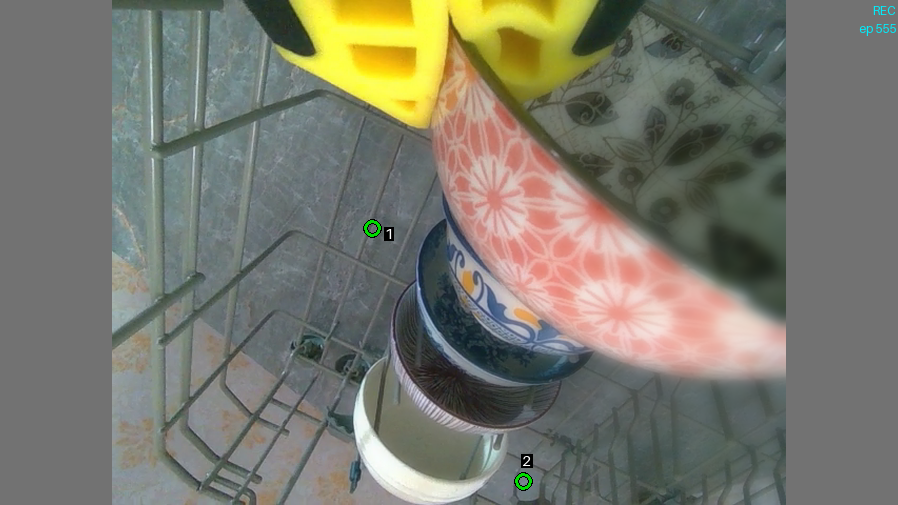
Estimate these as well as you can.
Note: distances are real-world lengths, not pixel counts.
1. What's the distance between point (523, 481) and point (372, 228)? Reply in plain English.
The direct distance between point (523, 481) and point (372, 228) works out to 13.6 in.
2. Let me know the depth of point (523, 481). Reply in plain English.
Point (523, 481) has a depth from the camera of 18.4 in.
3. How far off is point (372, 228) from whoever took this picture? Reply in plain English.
The estimated depth of point (372, 228) from the camera is 13.0 in.
